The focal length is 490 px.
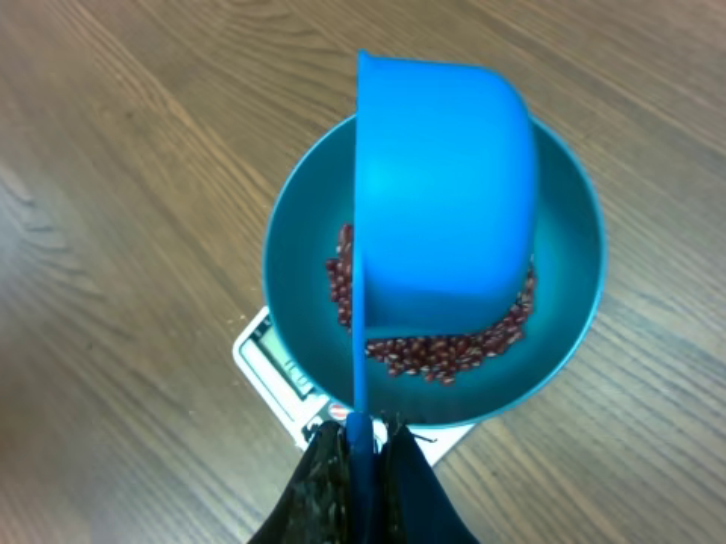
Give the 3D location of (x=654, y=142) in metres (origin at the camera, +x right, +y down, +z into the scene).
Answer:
(0.190, -0.084, 0.311)

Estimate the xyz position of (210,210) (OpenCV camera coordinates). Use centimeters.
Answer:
(-12.3, -5.0, 40.3)

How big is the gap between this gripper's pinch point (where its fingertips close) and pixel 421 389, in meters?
0.184

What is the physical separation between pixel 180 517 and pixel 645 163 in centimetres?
40.2

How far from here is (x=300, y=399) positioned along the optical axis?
330 millimetres

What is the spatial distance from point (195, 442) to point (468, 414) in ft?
0.750

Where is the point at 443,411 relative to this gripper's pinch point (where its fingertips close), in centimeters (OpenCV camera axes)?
(3.7, 3.4, 14.5)

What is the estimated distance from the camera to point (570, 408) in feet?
0.965

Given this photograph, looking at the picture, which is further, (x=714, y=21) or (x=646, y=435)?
(x=714, y=21)

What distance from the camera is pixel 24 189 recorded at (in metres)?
0.472

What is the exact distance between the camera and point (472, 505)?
300 millimetres

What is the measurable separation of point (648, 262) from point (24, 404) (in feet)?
1.614

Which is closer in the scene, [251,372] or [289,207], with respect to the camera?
[289,207]

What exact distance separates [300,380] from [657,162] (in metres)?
0.274

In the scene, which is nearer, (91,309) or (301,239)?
(301,239)

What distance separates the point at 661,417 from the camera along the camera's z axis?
279 mm

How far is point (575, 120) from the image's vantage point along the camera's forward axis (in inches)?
12.97

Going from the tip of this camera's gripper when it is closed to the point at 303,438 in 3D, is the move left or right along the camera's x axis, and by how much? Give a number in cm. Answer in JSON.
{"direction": "left", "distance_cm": 4.2}

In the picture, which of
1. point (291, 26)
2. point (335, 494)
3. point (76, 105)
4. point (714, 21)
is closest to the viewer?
point (335, 494)

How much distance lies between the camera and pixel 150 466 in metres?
0.372

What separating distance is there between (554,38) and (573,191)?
180 millimetres

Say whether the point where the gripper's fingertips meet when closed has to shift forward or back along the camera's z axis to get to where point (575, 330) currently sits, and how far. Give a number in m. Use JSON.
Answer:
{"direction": "forward", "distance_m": 0.119}

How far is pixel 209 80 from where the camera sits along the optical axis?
432 mm

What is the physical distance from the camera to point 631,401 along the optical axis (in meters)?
0.285

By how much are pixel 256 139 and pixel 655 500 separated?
14.68 inches

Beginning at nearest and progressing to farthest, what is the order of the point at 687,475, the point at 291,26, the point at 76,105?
the point at 687,475 < the point at 291,26 < the point at 76,105

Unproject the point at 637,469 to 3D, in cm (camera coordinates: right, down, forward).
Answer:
(15.9, 11.4, 27.8)
